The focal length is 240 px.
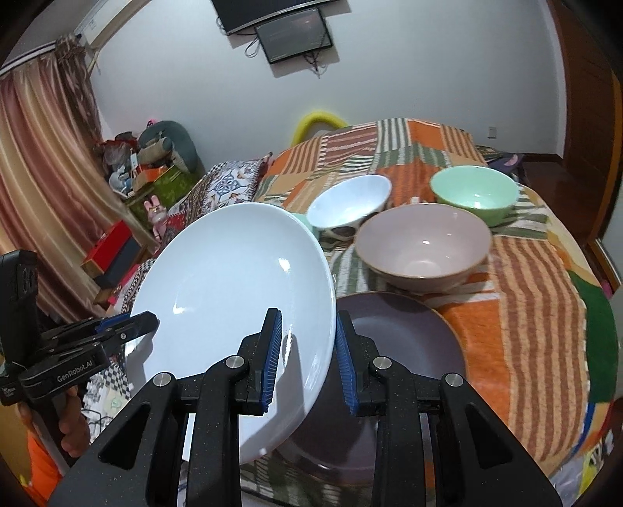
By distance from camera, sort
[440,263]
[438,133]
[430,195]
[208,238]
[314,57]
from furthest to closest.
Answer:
[314,57] → [438,133] → [430,195] → [440,263] → [208,238]

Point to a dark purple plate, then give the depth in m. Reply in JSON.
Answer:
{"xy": [405, 351], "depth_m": 0.197}

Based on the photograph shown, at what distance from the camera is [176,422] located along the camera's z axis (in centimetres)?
5.7

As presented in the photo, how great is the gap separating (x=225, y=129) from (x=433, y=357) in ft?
5.730

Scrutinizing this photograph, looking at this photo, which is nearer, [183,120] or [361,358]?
[361,358]

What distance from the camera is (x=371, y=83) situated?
1150mm

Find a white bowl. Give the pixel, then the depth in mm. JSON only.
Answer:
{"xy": [351, 203], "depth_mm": 419}

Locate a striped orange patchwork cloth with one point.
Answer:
(537, 312)

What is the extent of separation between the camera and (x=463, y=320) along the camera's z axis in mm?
191

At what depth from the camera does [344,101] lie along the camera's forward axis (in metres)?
1.262

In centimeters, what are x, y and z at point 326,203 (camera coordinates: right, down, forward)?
(3.8, -10.0, 42.2)

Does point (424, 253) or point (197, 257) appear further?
point (424, 253)

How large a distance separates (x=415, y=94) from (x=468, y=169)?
4.211ft

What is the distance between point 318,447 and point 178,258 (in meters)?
0.209

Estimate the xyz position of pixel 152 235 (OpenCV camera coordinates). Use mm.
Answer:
(-1163, -184, 1570)

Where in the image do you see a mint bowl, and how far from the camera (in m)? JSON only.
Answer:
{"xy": [473, 191], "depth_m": 0.317}

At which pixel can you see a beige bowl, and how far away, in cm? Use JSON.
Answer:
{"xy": [425, 246], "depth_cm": 28.2}

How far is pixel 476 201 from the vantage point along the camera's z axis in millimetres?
313

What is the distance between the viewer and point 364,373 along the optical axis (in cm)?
7.4

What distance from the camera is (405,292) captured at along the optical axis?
9.59 inches

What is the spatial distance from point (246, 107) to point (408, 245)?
152.5 centimetres

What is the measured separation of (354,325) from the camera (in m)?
0.240
